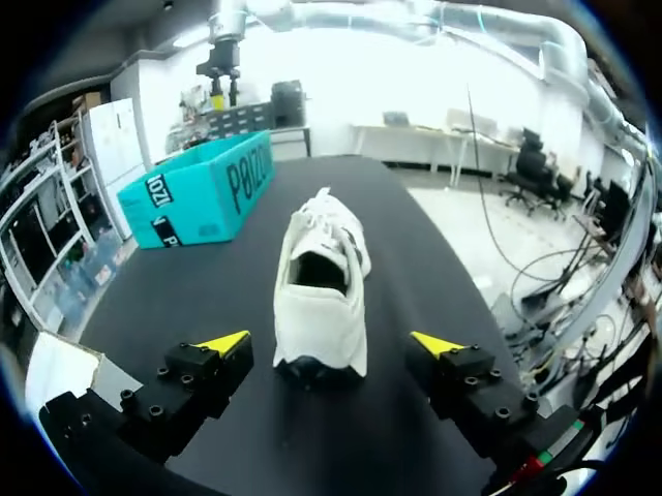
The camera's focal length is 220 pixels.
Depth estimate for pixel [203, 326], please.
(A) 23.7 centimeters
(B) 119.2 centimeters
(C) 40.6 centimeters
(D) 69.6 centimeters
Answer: A
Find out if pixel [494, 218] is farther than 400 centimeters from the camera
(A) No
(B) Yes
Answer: A
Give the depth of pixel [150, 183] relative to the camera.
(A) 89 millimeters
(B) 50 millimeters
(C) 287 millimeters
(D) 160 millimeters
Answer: C
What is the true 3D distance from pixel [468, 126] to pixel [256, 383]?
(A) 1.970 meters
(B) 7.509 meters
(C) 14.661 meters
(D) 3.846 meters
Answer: D
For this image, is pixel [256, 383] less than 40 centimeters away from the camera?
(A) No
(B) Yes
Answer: B
